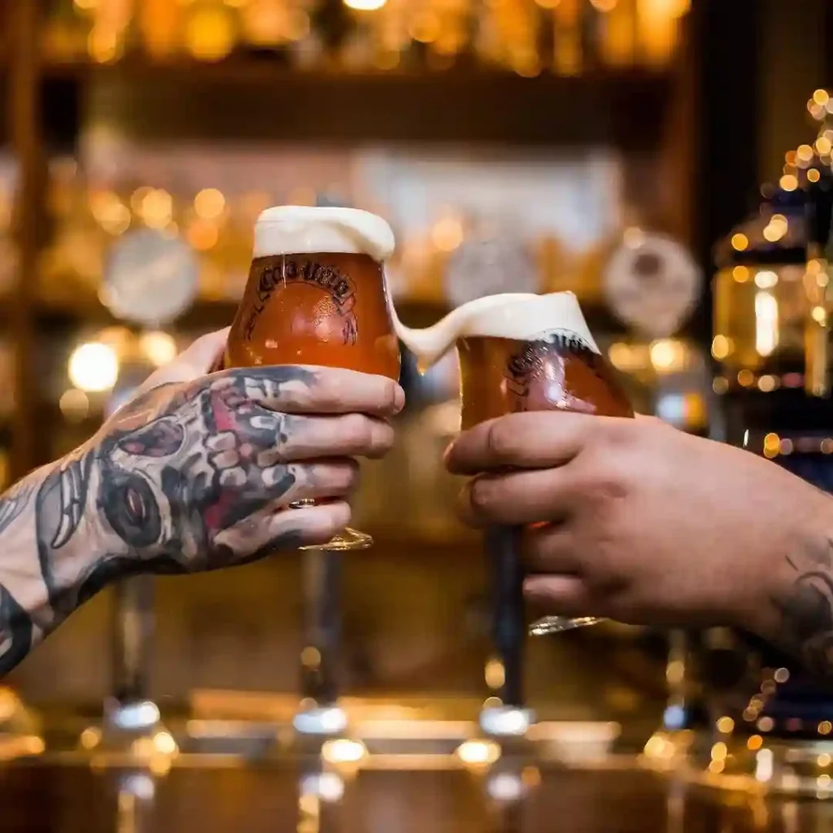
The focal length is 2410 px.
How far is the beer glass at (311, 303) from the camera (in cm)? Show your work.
Opposite edges: (224, 357), (401, 359)
Physical size ~ 8.4 cm
Size in pixels = sqrt((401 - 224)**2 + (359 - 357)**2) = 177 px
Depth = focal length * physical size / size in pixels = 2410 * 8.4 / 177 = 114.4 cm
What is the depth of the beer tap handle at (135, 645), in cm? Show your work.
Opposite edges: (132, 577), (132, 732)
Physical size ~ 9.3 cm
Size in pixels = 732 - 577 = 155 px
Depth = focal length * physical size / size in pixels = 2410 * 9.3 / 155 = 144.6 cm
